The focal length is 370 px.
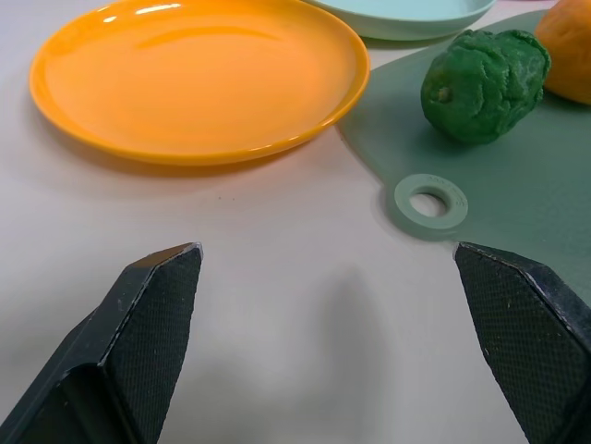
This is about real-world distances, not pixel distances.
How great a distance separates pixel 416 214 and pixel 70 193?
16.3cm

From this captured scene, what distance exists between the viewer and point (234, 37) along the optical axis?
0.892 ft

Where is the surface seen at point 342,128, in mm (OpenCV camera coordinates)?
(27, -55, 209)

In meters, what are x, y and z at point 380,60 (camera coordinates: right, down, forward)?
(0.063, -0.119, 0.266)

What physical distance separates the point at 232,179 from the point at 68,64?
14.1 cm

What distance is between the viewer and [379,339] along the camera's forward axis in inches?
5.21

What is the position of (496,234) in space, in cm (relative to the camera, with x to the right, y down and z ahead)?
(9.0, 0.5, 16.2)

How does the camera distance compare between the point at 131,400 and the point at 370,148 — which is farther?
the point at 370,148

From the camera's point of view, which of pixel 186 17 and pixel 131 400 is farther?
pixel 186 17

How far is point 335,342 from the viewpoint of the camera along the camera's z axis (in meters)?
0.13

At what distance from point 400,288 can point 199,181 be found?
10.7 centimetres

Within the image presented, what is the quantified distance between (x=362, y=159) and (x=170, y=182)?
0.10m

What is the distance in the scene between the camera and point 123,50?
0.818ft

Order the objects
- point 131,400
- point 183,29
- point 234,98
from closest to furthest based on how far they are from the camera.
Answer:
point 131,400, point 234,98, point 183,29

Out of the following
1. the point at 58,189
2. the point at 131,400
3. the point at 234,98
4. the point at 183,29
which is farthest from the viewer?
the point at 183,29

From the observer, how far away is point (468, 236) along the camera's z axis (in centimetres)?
16.1

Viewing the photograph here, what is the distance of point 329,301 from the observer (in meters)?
0.14

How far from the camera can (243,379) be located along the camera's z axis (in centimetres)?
11.9

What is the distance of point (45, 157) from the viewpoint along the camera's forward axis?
187 mm

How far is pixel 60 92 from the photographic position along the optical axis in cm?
20.5

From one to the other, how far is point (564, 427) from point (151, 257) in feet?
0.28

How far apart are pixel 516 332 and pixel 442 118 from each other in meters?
0.14

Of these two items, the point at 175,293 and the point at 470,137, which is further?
the point at 470,137
